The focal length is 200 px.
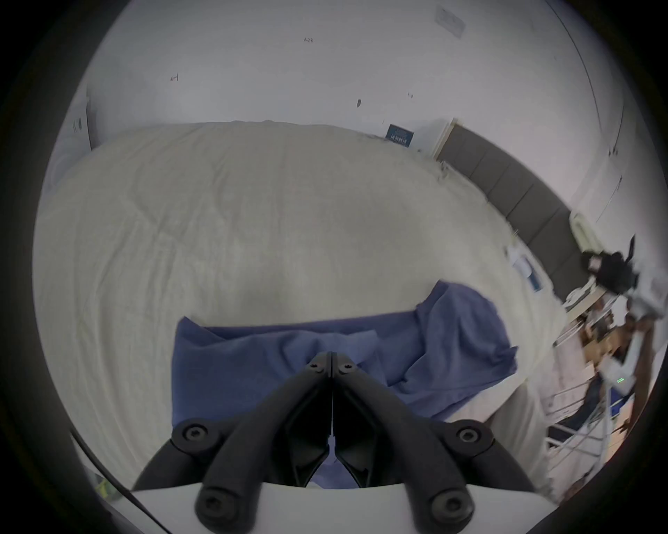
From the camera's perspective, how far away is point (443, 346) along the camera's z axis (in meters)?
0.213

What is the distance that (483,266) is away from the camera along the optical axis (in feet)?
1.334

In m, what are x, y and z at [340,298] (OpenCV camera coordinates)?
(0.007, 0.039, 0.243)

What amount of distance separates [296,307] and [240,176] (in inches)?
12.02

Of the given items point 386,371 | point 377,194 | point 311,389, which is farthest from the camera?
point 377,194

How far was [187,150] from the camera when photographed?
1.279 feet

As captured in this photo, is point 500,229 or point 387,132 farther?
point 387,132

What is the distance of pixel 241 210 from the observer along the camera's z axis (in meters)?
0.287

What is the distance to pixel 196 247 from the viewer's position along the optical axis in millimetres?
224

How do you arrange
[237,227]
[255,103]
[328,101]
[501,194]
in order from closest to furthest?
[237,227] → [501,194] → [255,103] → [328,101]

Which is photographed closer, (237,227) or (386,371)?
(386,371)

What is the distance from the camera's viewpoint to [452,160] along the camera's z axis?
909mm

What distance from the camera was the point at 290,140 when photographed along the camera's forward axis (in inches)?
21.91

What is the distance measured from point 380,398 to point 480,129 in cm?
173.8

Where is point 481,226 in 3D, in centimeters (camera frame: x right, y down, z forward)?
(50.2, -14.0, 54.6)

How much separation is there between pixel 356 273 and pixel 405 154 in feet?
2.782

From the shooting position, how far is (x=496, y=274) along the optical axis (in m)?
0.406

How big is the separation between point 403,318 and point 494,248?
1.624ft

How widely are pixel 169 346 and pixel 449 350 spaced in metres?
0.321

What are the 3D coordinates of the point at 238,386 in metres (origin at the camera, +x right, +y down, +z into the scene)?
(-0.082, 0.102, 0.136)

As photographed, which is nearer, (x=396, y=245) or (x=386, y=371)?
(x=386, y=371)

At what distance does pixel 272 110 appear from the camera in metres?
0.753

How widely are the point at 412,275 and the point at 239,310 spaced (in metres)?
0.259
